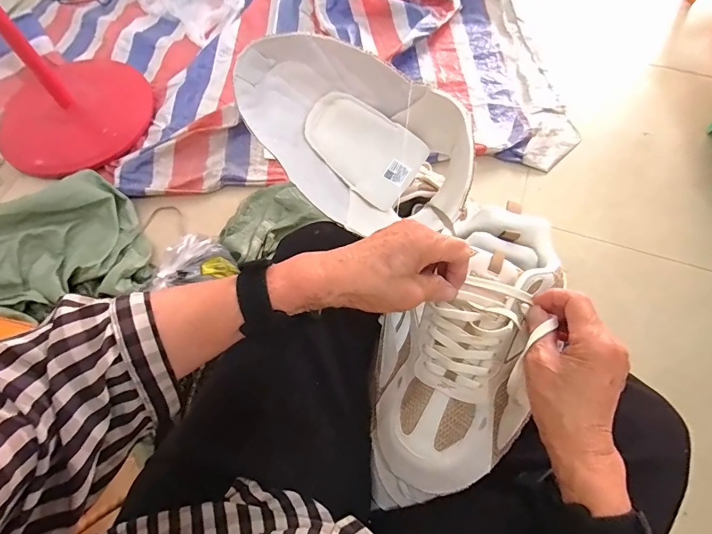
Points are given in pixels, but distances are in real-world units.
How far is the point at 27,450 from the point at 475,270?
350mm

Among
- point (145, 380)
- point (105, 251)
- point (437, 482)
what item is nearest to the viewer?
point (145, 380)

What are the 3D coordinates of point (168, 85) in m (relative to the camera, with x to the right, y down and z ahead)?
(-0.538, -0.521, 1.139)

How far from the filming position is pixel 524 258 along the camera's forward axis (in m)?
0.411

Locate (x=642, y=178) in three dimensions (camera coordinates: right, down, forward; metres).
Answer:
(0.699, -0.215, 0.969)

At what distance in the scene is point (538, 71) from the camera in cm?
111.5

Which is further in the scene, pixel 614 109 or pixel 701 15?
pixel 701 15

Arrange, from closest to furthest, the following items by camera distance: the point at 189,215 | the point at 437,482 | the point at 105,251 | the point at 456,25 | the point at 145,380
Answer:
the point at 145,380
the point at 437,482
the point at 105,251
the point at 189,215
the point at 456,25

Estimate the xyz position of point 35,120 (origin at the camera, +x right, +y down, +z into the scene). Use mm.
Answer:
(-946, -434, 1175)

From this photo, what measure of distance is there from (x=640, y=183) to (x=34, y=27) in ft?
5.913

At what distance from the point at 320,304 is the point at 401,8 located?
1240 millimetres

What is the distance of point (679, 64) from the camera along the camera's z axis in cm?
119.2

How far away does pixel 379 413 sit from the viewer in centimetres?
39.9

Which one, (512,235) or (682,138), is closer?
(512,235)

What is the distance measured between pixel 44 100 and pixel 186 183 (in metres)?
0.616

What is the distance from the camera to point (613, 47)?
3.988 ft

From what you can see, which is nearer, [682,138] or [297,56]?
[297,56]

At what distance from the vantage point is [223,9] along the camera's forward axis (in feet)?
4.098

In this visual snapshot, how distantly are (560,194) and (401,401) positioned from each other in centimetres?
79.8

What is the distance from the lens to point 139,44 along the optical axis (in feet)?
3.978

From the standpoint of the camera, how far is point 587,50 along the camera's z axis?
46.43 inches

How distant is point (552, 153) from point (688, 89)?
45.3 centimetres

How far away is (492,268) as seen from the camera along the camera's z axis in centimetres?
37.9
